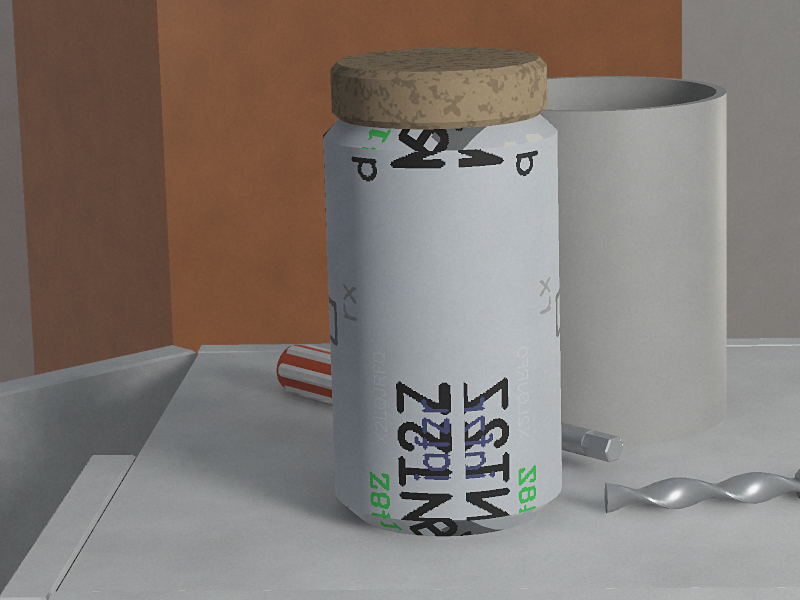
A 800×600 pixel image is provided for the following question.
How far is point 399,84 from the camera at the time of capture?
63.0cm

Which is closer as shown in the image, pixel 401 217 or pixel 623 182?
pixel 401 217

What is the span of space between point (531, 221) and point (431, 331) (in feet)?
0.13

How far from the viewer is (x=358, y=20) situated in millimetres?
2518

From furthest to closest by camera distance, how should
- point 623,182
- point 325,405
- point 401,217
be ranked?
1. point 325,405
2. point 623,182
3. point 401,217

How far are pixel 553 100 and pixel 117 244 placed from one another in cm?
185.4

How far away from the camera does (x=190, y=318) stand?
2496 millimetres

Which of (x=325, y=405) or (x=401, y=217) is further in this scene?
(x=325, y=405)

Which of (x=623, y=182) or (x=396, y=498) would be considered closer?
(x=396, y=498)

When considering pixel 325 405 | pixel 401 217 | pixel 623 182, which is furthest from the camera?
pixel 325 405

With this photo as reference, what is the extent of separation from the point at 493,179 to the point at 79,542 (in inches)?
5.92

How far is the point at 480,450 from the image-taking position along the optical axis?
648mm

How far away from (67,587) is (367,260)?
115mm

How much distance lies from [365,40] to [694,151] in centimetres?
181.3

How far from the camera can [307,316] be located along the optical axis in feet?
8.38

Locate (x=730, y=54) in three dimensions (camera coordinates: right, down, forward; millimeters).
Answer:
(492, -365, 3628)

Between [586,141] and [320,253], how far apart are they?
183.3cm

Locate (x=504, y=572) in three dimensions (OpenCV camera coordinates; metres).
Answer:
(0.027, 0.070, 0.627)

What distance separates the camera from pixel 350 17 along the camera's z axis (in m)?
2.51

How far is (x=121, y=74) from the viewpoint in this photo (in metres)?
2.54

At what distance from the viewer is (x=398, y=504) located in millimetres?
653

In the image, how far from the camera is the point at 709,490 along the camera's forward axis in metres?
0.67

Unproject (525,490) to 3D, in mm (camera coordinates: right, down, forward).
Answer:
(34, 51, 657)
